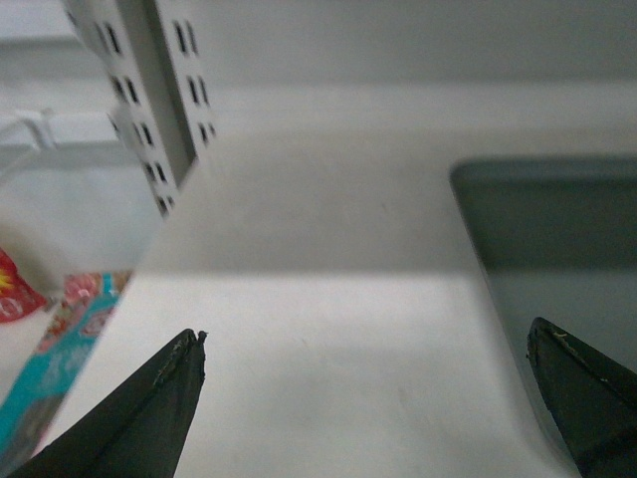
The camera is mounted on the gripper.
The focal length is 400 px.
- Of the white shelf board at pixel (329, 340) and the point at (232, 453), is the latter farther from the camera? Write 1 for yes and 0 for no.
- 0
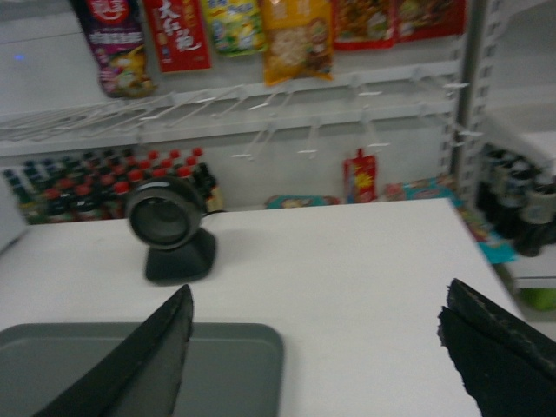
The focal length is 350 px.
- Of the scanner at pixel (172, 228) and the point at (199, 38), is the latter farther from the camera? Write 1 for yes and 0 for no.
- 1
